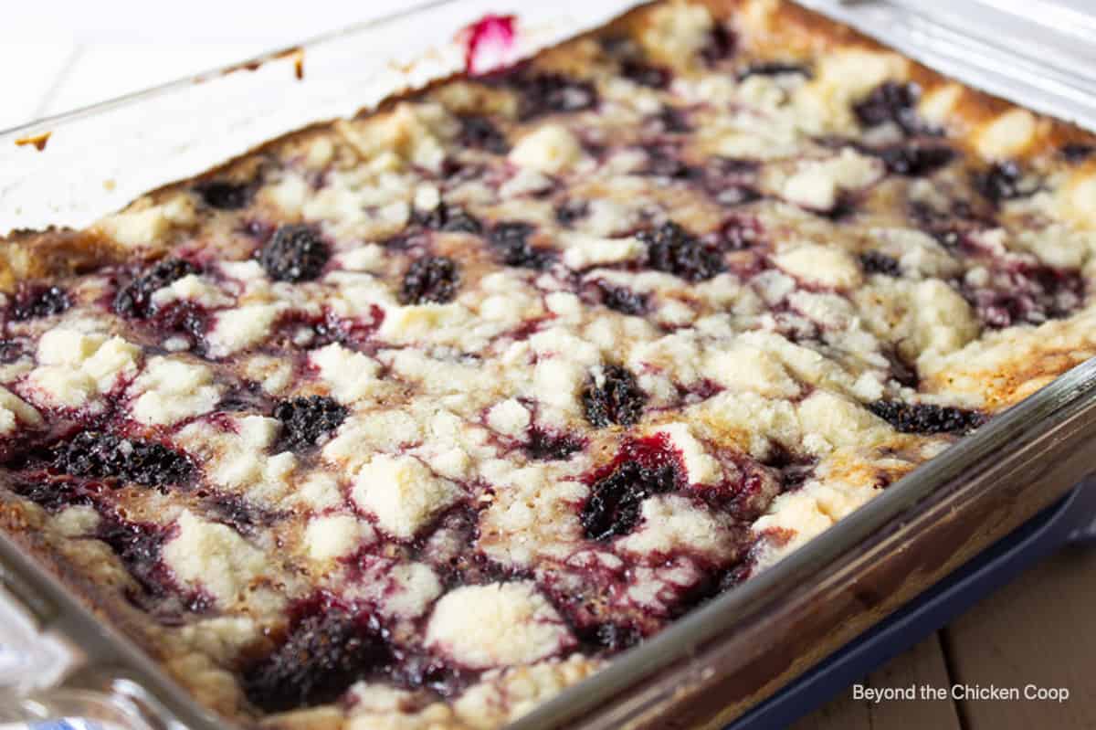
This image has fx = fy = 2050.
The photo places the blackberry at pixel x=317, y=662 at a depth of 35.6 centimeters.
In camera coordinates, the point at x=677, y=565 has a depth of 37.9 centimeters.
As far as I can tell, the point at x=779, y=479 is 40.5 centimeters from the camera.
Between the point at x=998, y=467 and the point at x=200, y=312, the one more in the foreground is the point at x=998, y=467.
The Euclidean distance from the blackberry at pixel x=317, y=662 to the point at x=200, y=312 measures 11.8 centimeters.
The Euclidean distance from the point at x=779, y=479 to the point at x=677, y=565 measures 3.7 centimeters.
